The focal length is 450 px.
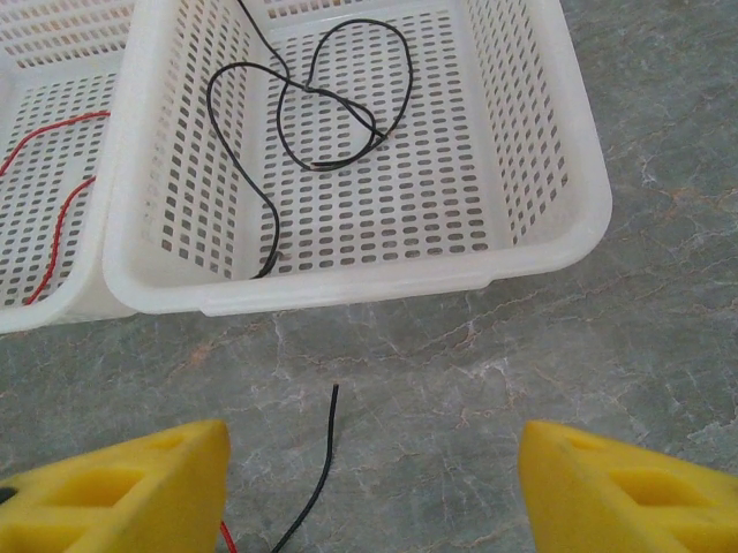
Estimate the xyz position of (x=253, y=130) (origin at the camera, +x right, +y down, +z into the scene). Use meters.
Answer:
(-0.103, -0.122, 0.385)

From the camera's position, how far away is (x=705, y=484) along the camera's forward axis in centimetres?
6.5

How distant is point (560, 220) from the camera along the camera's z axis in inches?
8.83

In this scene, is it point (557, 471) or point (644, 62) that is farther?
point (644, 62)

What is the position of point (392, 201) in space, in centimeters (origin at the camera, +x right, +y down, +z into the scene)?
(1.4, -5.5, 34.6)

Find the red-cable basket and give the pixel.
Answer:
(46, 311)

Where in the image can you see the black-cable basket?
[346,288]

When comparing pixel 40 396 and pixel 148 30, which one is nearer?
pixel 148 30

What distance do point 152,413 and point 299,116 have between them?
26.0 cm

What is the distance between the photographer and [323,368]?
31.0 cm

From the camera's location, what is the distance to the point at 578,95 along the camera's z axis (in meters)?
0.23

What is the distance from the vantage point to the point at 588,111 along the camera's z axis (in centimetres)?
22.7

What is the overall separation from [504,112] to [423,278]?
168mm

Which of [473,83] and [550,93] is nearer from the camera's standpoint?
[550,93]

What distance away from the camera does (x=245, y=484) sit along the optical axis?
290mm

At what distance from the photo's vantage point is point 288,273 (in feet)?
1.09

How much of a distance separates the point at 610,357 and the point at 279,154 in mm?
288

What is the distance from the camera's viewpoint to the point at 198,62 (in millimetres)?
341

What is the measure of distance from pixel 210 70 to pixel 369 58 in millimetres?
136
